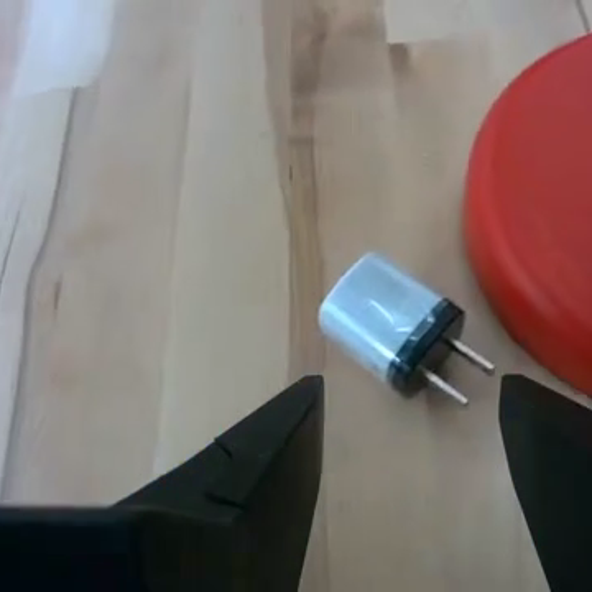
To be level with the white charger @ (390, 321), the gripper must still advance 0.04 m.
